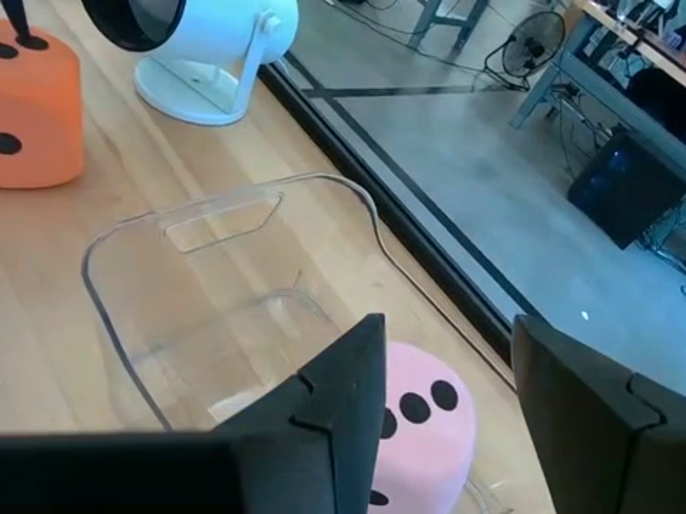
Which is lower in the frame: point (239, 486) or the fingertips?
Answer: Point (239, 486) is lower in the frame.
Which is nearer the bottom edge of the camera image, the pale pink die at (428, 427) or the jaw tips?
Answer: The pale pink die at (428, 427) is closer to the bottom edge than the jaw tips.
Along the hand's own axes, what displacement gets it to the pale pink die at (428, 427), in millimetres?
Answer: Go 2 millimetres to the left, 110 millimetres down and 95 millimetres forward.
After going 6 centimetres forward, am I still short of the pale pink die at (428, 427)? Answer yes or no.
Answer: yes
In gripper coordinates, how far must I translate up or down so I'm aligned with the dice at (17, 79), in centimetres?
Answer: The up/down offset of the dice at (17, 79) from the tool axis, in the end effector's frame, is 5.7 centimetres up.
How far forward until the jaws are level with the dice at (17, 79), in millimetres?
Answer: 196 millimetres forward.
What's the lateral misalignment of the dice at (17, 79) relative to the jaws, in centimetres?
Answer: Just about 24.4 centimetres to the left.
